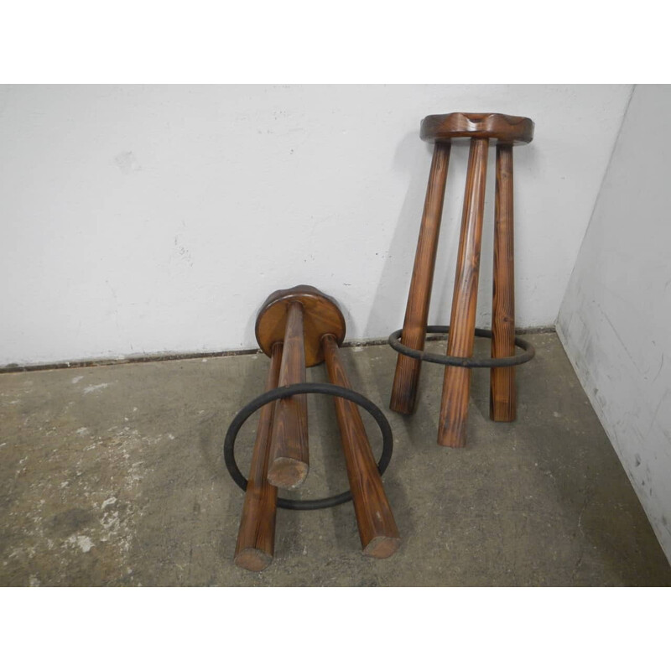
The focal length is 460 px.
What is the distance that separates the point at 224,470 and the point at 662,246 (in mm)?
1365

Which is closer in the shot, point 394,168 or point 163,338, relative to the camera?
point 394,168

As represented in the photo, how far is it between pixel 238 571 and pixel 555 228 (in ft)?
5.02

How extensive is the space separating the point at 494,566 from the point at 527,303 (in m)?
1.10

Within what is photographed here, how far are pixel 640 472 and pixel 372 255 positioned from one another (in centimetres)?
106

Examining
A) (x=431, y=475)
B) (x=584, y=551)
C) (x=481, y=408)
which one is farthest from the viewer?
(x=481, y=408)

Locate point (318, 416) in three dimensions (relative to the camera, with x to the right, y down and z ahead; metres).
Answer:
(-0.06, 0.27, 1.53)

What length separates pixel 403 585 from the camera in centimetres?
105

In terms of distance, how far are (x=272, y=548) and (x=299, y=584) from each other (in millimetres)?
148

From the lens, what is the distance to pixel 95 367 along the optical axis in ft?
5.94

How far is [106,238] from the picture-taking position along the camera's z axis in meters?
1.59

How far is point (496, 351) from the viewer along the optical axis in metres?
1.49

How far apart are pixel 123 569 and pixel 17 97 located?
1359 millimetres

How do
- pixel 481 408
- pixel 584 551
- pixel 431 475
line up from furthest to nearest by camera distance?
pixel 481 408
pixel 431 475
pixel 584 551

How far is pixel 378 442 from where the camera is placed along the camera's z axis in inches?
56.1

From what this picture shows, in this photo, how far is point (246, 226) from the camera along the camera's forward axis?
1.61 m

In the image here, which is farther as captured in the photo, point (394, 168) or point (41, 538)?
point (394, 168)

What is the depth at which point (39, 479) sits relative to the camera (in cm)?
133

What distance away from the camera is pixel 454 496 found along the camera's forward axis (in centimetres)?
125

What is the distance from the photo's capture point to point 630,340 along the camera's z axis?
4.36 ft

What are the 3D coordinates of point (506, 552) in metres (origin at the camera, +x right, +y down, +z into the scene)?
(0.41, 0.53, 1.11)

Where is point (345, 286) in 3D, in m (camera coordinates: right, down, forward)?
(0.04, -0.19, 1.75)
